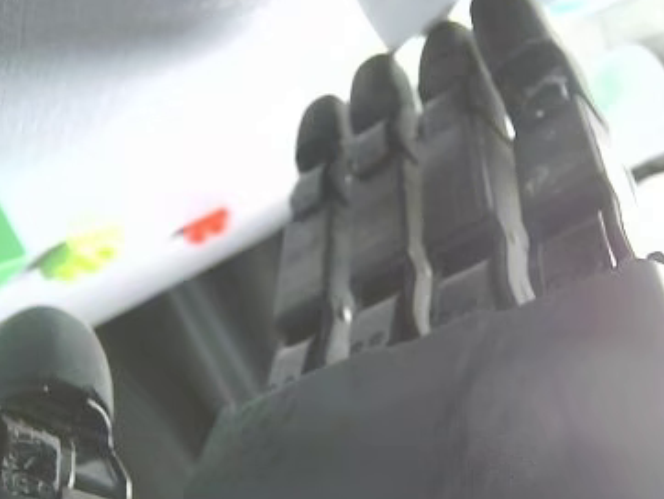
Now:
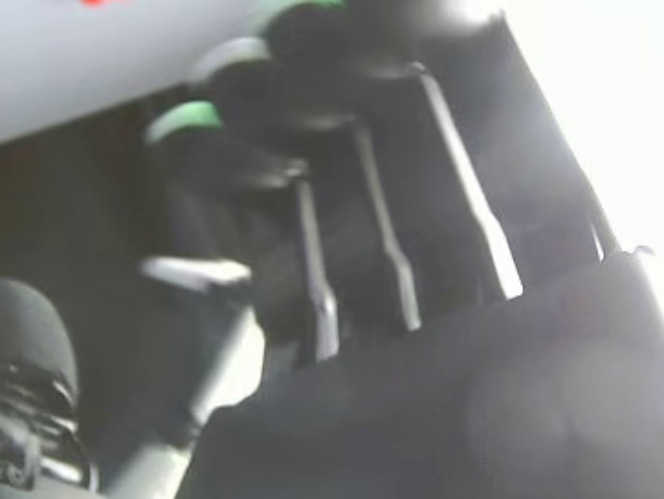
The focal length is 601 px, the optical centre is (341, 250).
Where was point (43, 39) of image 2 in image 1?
[139, 269]
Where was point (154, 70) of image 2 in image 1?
[197, 265]
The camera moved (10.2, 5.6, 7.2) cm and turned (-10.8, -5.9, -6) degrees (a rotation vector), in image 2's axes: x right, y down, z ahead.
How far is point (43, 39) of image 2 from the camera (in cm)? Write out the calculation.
Same point in image 1: (139, 269)
Lens distortion: small
With the camera's turn undone = (139, 269) rotated by (10.8, 5.9, 6) degrees = (208, 138)
Parallax in x = 208 − 43 = 165 px
Pixels from centre = 208 − 341 = -133 px
Depth = (focal length × move right − pixels from centre × move ahead) ÷ parallax = (601 × 10.2 − (-133) × 7.2) ÷ 165 = (6130.2 − (-957.6)) ÷ 165 = 7087.8 ÷ 165 = 43.0 cm
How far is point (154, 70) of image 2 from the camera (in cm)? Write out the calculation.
Same point in image 1: (197, 265)
Lens distortion: small
With the camera's turn undone = (197, 265) rotated by (10.8, 5.9, 6) degrees = (265, 140)
Parallax in x = 265 − 154 = 111 px
Pixels from centre = 265 − 341 = -76 px
Depth = (focal length × move right − pixels from centre × move ahead) ÷ parallax = (601 × 10.2 − (-76) × 7.2) ÷ 111 = (6130.2 − (-547.2)) ÷ 111 = 6677.4 ÷ 111 = 60.2 cm
